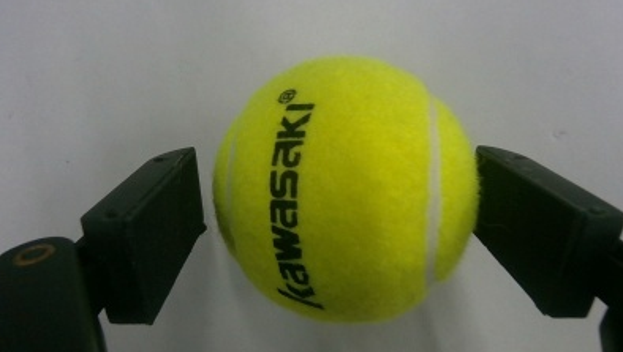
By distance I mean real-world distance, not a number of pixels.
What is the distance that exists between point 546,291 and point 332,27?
11.0cm

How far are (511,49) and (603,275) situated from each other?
3.77 inches

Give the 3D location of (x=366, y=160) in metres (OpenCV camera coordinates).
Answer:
(0.010, -0.003, 0.065)

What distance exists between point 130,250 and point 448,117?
6.8 cm

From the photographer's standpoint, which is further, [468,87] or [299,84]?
[468,87]

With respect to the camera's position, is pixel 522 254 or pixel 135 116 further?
pixel 135 116

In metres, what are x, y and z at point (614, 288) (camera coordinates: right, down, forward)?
(0.056, 0.021, 0.064)

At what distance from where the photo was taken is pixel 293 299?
0.076 metres

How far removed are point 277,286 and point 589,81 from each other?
5.46 inches

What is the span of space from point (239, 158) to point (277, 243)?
0.019 metres

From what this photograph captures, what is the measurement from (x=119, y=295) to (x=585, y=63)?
16.9cm

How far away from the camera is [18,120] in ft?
0.429

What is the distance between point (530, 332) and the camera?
0.121m

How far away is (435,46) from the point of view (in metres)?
0.132

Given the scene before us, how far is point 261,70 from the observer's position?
131mm

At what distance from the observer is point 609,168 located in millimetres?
127

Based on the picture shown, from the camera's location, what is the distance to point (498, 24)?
0.132 m

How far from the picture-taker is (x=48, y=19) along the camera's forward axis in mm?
134

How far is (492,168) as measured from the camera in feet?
0.288

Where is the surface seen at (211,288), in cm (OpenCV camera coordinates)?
(-3.6, 4.1, 12.4)

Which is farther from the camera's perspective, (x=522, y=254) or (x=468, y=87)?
(x=468, y=87)
